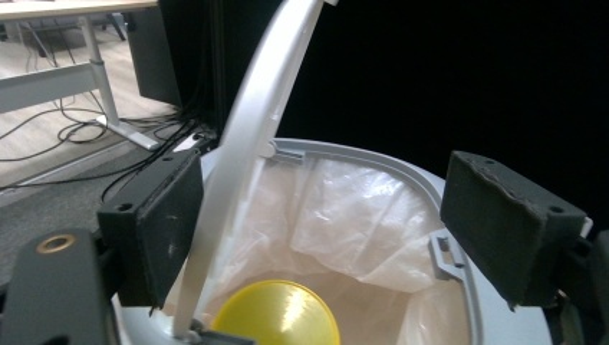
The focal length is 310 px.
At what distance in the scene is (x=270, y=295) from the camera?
7.25 inches

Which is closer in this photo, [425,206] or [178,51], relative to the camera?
[425,206]

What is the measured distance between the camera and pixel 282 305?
0.179 metres

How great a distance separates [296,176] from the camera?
0.250 metres

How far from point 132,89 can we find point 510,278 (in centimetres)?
254.7

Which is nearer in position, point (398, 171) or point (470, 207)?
point (470, 207)

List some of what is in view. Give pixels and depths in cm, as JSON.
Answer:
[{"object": "bag liner", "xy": [345, 216], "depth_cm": 24.5}, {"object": "yellow disc", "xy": [277, 315], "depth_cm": 17.3}]

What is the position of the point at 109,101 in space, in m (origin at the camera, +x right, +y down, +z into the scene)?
(-1.073, -0.392, 1.716)

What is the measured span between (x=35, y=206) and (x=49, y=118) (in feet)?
2.602

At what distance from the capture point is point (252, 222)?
263 millimetres

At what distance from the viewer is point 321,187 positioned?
24.9 cm

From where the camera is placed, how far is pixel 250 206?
0.260m

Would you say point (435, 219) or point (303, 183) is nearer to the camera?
point (435, 219)

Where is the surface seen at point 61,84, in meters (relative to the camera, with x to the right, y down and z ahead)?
(-1.186, -0.430, 1.511)

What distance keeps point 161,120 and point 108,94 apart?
0.315 meters

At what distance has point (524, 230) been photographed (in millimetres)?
73

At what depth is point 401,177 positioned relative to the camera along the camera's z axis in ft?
0.772

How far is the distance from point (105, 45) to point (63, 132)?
162.7cm
